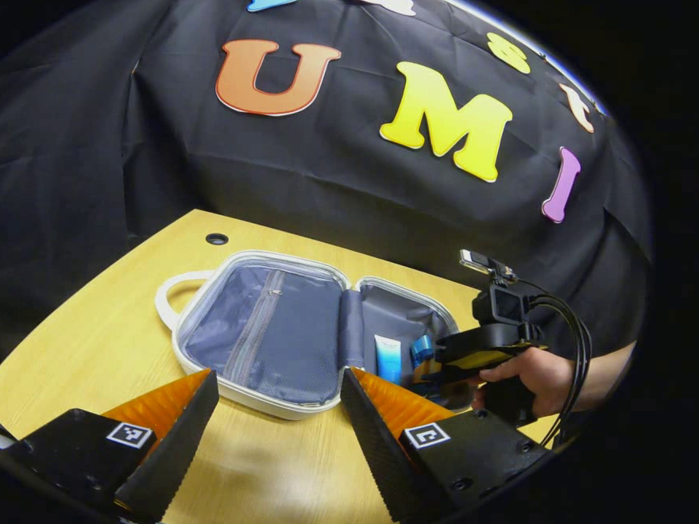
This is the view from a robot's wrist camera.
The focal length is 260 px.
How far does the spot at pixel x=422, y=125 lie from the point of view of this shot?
Around 539 millimeters.
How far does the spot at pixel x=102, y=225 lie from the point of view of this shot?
Around 462 millimeters.
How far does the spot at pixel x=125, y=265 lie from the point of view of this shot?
Around 328 millimeters.
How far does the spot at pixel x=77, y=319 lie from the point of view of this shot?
Around 194 millimeters.
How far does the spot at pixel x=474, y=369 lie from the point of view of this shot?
Around 240 millimeters.
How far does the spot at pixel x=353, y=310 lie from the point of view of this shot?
Around 362 millimeters.
